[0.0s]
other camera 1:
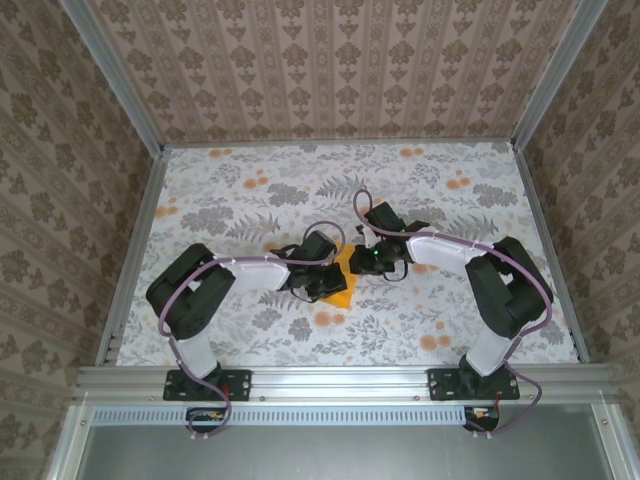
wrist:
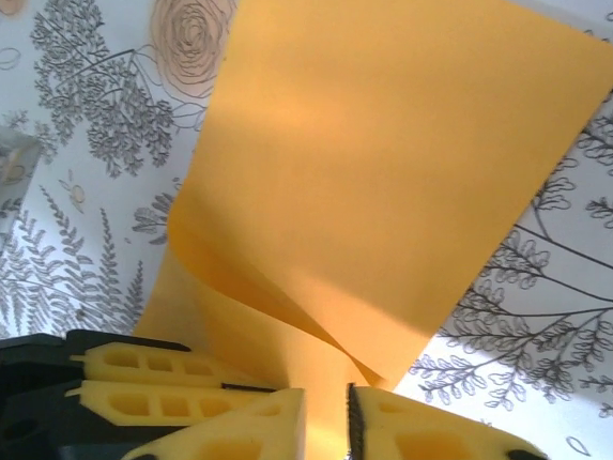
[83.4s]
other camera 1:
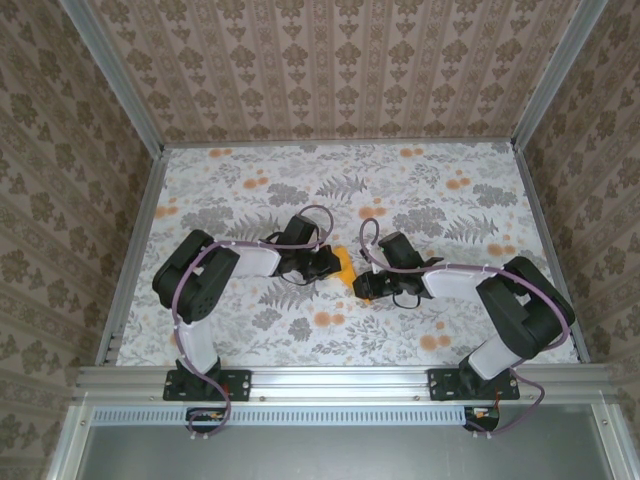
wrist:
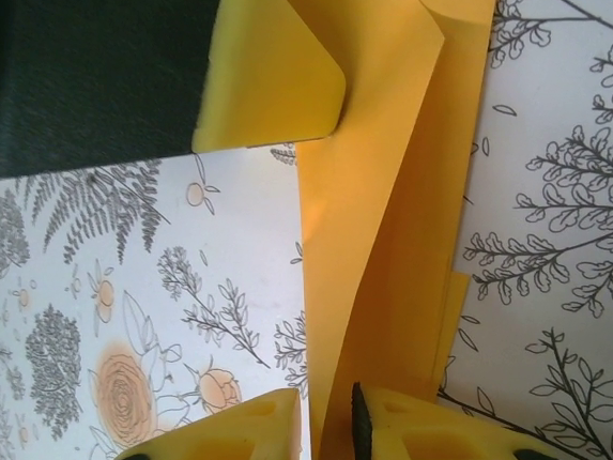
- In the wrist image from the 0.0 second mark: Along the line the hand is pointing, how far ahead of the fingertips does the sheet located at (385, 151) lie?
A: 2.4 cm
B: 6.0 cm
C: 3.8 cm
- C
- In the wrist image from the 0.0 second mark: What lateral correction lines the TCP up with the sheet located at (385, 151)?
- Right by 1.5 cm.
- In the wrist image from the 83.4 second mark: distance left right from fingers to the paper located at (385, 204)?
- Right by 1.3 cm.
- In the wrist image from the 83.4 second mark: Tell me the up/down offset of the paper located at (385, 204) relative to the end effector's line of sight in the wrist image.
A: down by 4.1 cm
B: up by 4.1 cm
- B
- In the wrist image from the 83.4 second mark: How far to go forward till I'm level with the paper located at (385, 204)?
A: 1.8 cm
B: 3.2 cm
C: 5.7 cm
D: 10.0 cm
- A
